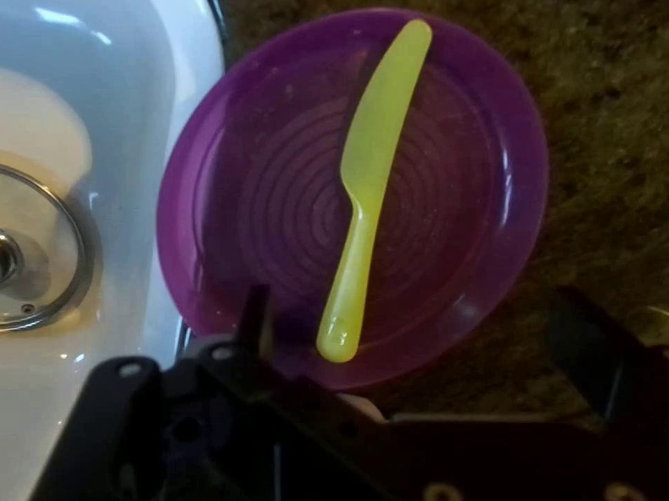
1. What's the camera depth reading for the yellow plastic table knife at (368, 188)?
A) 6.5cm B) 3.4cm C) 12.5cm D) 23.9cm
D
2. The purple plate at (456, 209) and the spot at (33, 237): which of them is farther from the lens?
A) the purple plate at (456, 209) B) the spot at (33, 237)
B
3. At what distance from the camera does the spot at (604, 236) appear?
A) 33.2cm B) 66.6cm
A
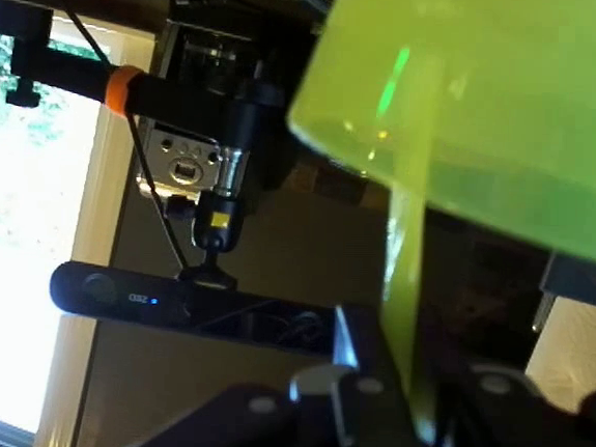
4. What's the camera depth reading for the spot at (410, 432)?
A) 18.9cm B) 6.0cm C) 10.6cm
C
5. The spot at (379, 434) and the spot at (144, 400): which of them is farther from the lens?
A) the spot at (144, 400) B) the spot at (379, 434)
A
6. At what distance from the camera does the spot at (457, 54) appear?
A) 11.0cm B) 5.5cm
A
